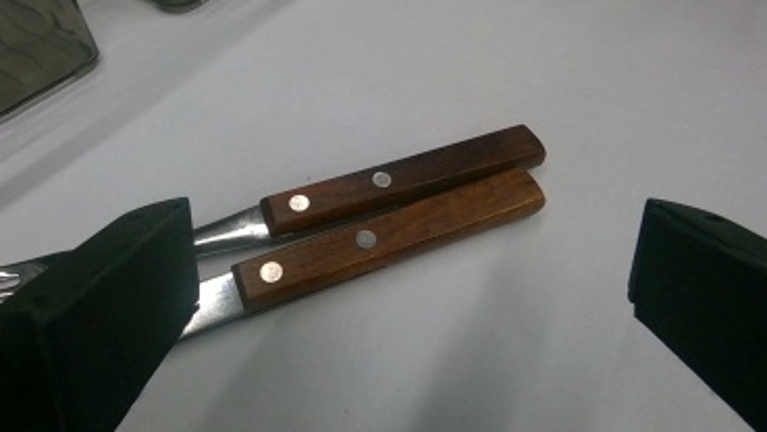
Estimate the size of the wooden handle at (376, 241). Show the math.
Physical size ~ 9.8 cm
Edges: (240, 290), (536, 186)
Apparent size = sqrt((536 - 240)**2 + (290 - 186)**2) = 314 px
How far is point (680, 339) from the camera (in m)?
0.073
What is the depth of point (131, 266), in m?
0.066
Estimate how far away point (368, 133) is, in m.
0.169
